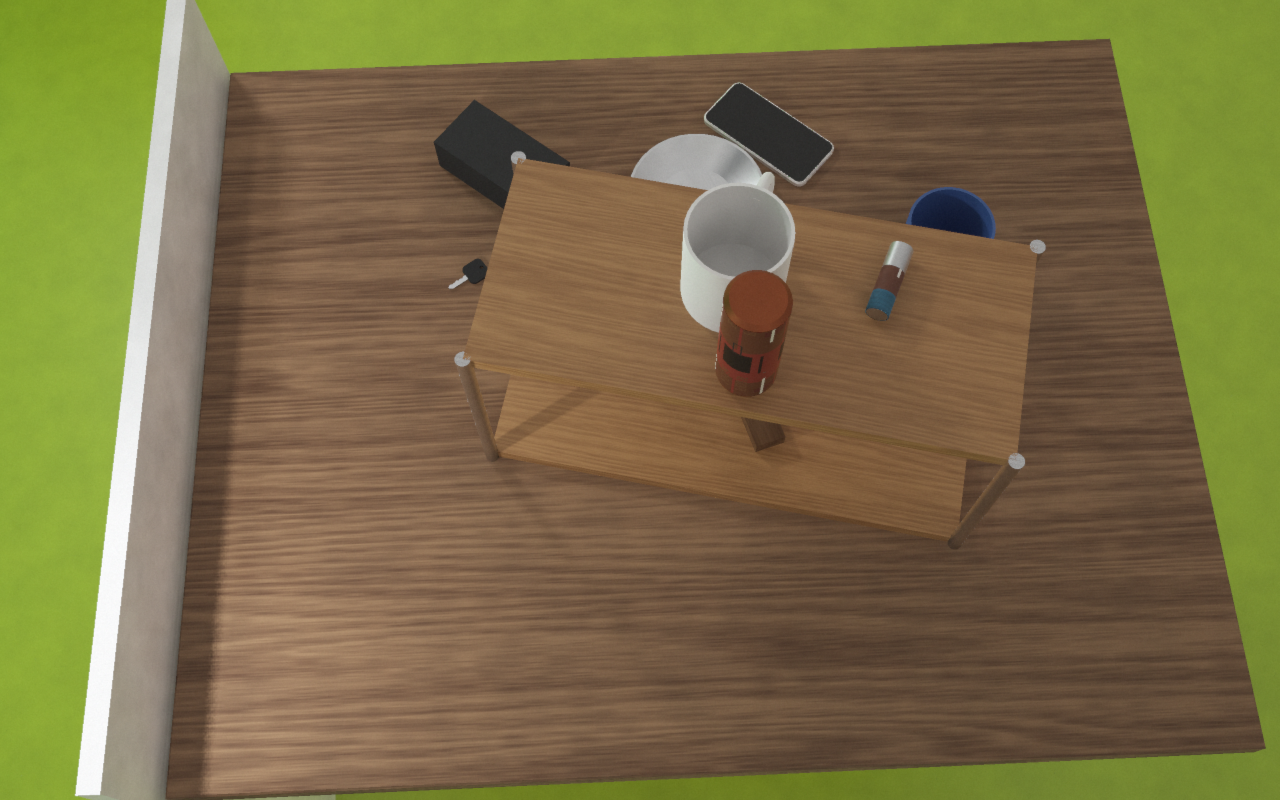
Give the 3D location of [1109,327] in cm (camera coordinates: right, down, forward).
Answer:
(49.9, -7.7, 140.5)

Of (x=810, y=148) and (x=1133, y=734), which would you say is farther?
(x=810, y=148)

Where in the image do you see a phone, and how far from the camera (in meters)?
[768, 134], 1.490 meters

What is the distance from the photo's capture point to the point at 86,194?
91.87 inches

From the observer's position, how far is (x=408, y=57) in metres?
2.44

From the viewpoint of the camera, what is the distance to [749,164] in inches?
57.51

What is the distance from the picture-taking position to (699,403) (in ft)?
3.67

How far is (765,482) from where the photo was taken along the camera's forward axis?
132.5 cm

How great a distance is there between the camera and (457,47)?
2.45 metres

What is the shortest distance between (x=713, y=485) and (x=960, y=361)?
11.95 inches

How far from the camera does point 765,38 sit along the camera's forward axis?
2.46 meters

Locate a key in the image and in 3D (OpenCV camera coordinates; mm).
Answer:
(472,273), at (-181, -137, 1429)

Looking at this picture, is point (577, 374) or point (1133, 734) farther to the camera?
point (1133, 734)

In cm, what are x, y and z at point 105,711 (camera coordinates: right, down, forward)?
(-45.2, 26.3, 111.9)

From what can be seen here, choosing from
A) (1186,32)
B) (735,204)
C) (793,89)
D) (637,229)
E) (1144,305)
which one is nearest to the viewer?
(735,204)

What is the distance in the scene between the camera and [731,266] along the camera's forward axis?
116.0cm

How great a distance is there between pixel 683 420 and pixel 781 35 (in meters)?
1.33

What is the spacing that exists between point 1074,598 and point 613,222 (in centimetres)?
58.1

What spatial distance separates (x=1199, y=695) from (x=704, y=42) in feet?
5.18
